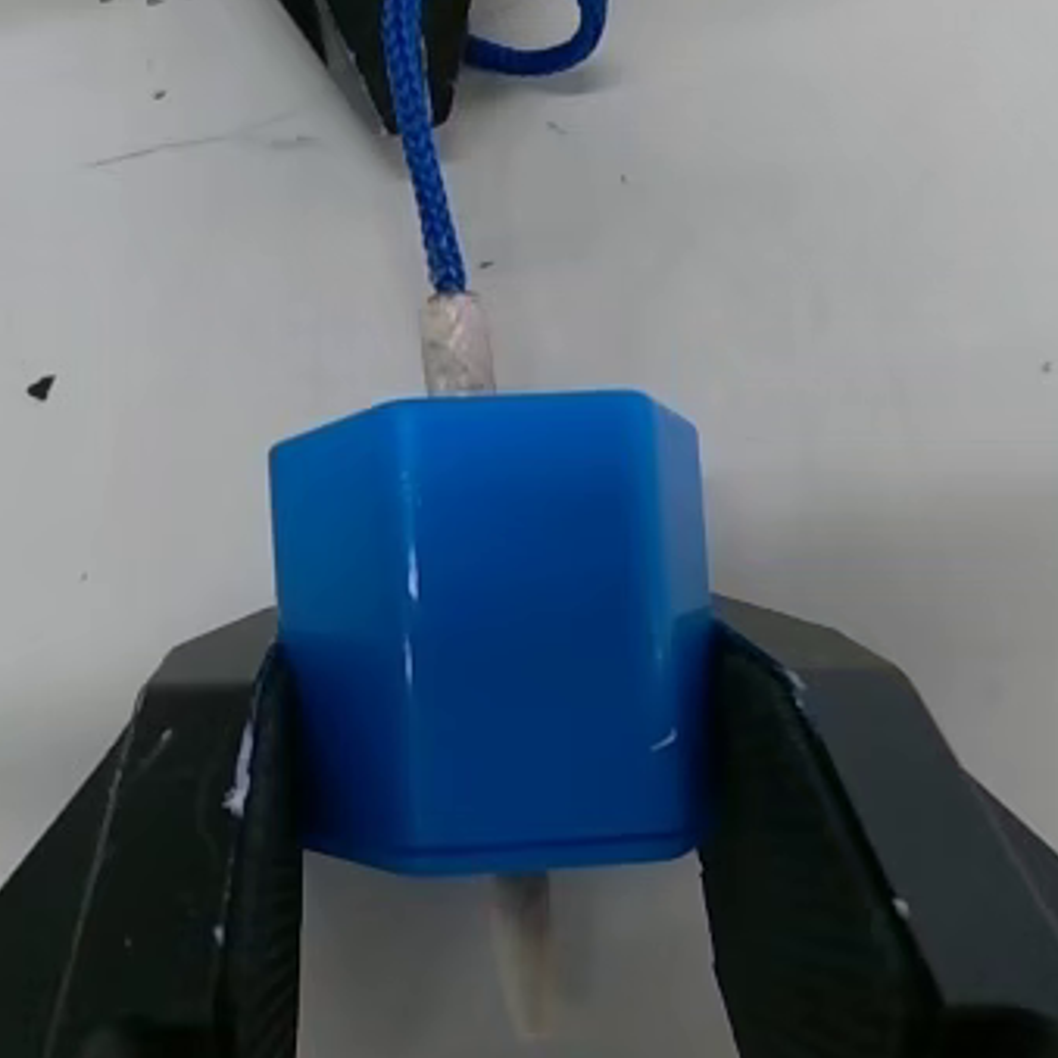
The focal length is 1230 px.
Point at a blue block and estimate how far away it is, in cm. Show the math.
Position in the image: (488, 628)
Endpoints: (479, 393), (509, 873)
Size in pixels = √((509 - 479)² + (873 - 393)²) = 481 px
True size ≈ 3.1 cm
Depth = focal length × true size / size in pixels = 1230 × 3.1 / 481 = 7.9 cm
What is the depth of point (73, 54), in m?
0.120
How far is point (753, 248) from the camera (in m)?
0.112
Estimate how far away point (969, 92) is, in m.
0.115
